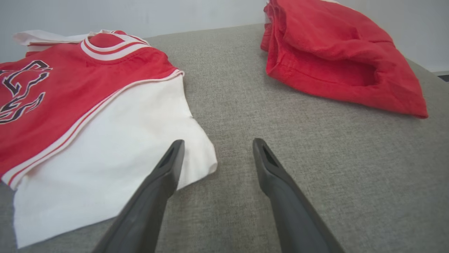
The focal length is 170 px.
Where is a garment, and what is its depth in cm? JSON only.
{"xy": [335, 58], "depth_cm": 14.4}
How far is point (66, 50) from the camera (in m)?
0.231
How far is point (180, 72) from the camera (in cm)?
17.7
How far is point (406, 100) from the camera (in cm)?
13.5
